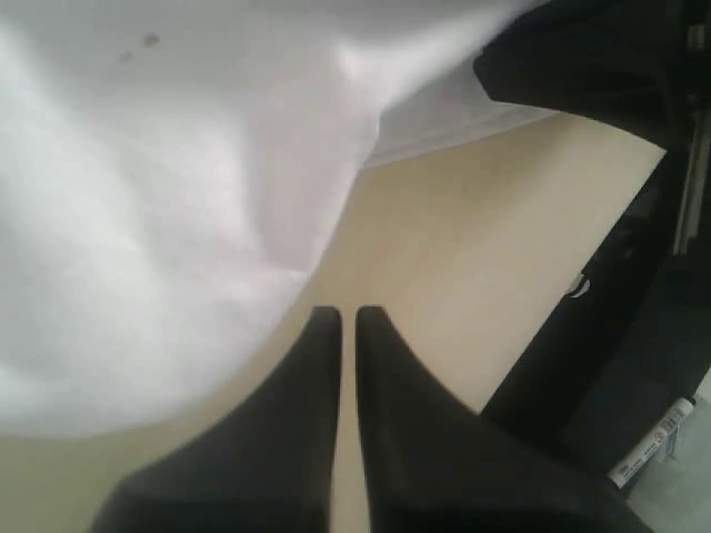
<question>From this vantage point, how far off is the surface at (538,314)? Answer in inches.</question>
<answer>about 10.8 in</answer>
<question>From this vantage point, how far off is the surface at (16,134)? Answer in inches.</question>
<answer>about 6.7 in</answer>
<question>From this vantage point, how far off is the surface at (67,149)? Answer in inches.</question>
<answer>about 7.0 in</answer>
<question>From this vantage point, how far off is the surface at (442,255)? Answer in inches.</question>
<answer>about 9.5 in</answer>
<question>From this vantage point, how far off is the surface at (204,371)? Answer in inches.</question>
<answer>about 8.1 in</answer>
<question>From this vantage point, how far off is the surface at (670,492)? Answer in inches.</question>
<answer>about 17.6 in</answer>
